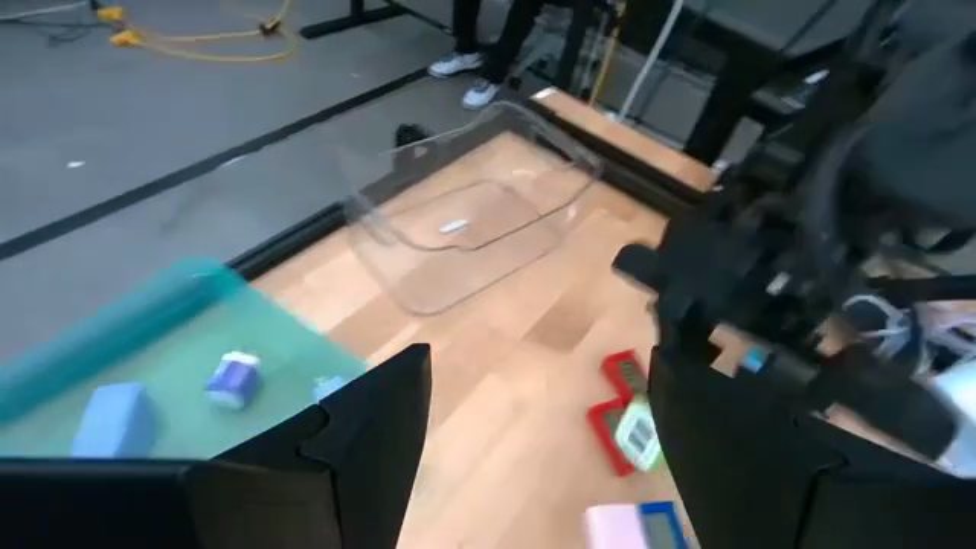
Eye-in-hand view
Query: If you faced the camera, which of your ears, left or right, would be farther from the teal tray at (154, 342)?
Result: left
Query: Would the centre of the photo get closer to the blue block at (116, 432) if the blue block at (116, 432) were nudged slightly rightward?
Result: yes
